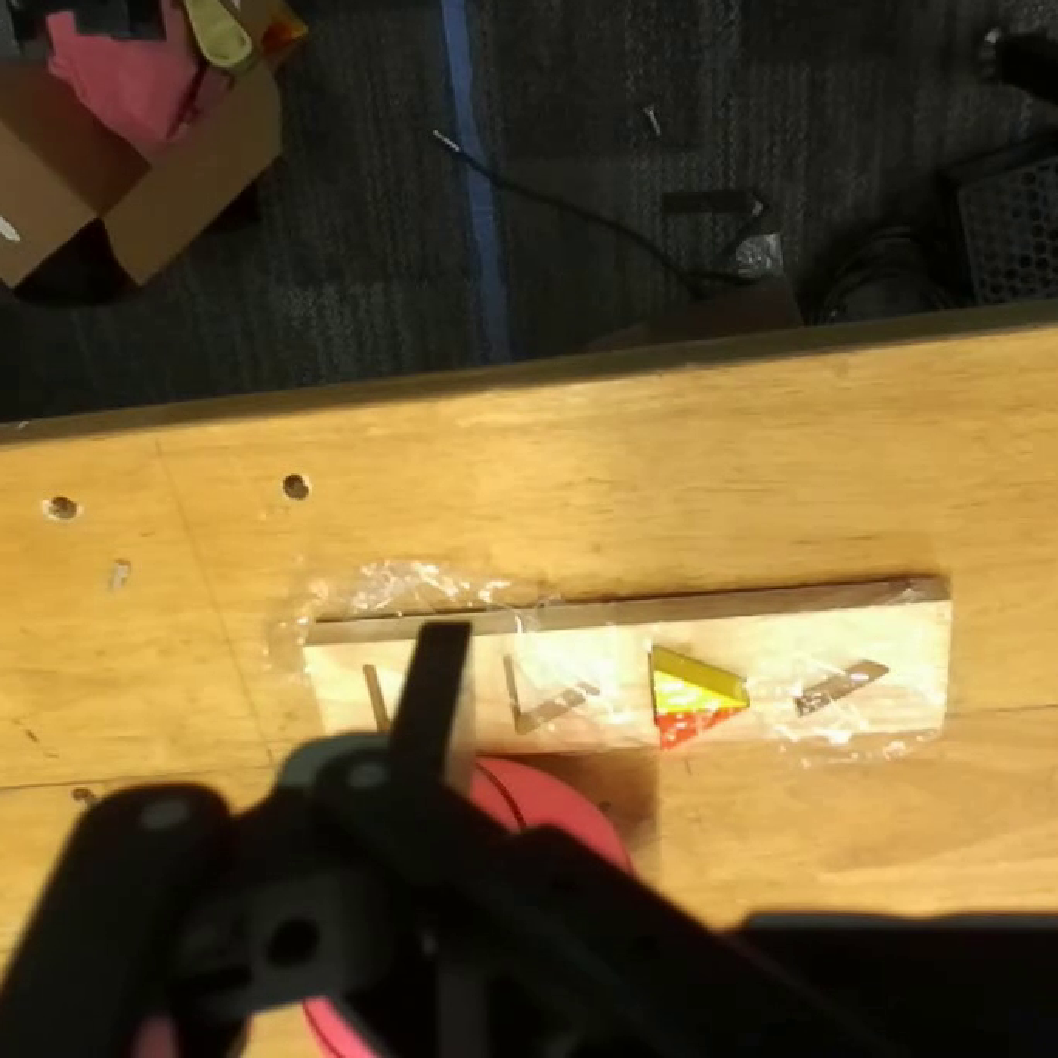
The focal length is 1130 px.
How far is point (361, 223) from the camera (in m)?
1.221
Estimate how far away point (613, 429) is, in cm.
35.5
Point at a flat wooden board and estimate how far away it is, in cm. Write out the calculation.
Location: (904, 641)
Opposite edges: (316, 704), (948, 659)
Apparent span = √((948 - 316)² + (704 - 659)²) = 634 px
Real span ≈ 21.5 cm
Distance = focal length · real span / apparent span = 1130 · 21.5 / 634 = 38.3 cm
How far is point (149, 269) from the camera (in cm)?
102.1
